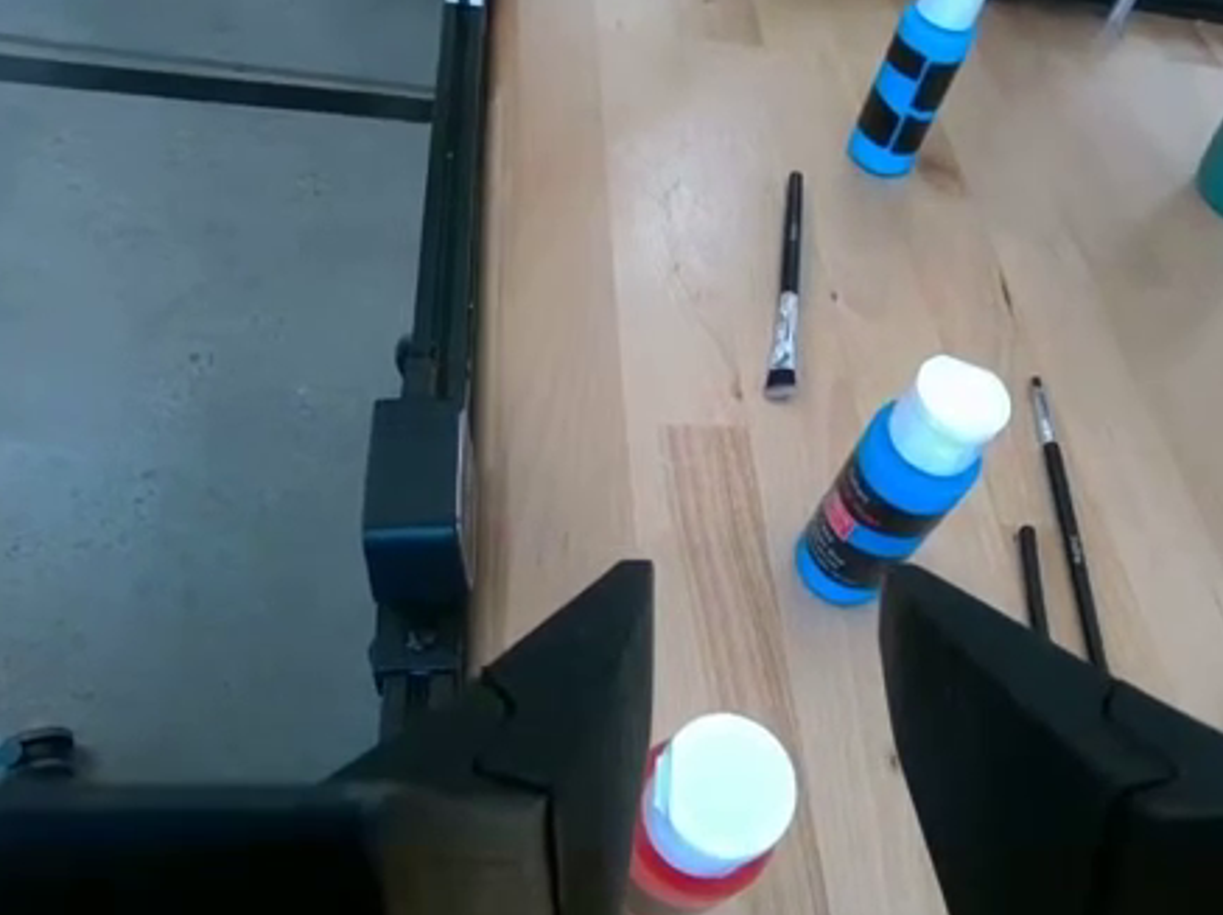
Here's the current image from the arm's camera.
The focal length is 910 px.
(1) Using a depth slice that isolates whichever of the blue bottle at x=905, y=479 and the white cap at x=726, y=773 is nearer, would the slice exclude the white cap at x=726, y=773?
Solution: no
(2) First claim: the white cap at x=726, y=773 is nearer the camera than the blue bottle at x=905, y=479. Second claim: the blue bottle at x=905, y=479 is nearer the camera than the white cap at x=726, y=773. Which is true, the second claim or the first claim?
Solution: the first claim
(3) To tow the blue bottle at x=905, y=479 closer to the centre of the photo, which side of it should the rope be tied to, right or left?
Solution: left
